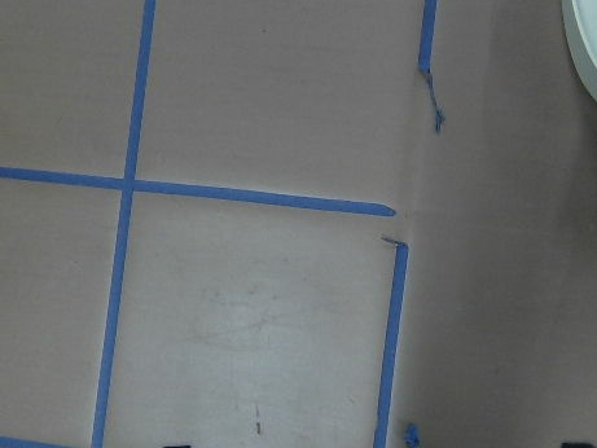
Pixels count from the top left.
The estimated depth of pixel (159,373) from the camera is 51.7 cm.
The estimated depth of pixel (307,180) from the camera is 50.6 cm.
The estimated depth of pixel (279,351) from the camera is 50.2 cm.
The estimated depth of pixel (389,128) from the camera is 49.7 cm.
The estimated depth of pixel (123,398) from the camera is 52.1 cm.
